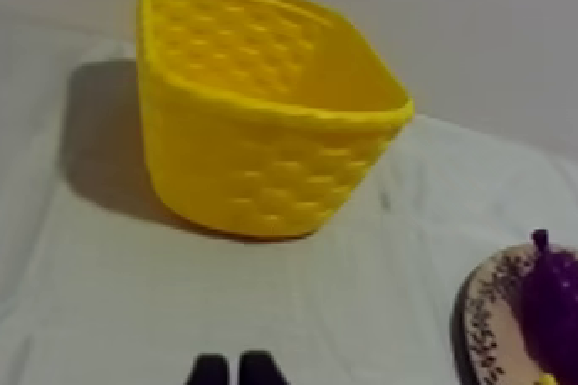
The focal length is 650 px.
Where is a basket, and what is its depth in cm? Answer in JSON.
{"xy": [262, 108], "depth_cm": 37.5}
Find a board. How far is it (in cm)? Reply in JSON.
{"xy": [491, 362], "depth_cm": 40.6}
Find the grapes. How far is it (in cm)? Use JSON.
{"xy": [568, 310], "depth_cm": 41.5}
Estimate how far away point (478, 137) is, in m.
0.703
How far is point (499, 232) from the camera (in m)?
0.554
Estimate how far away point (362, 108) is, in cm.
48.8
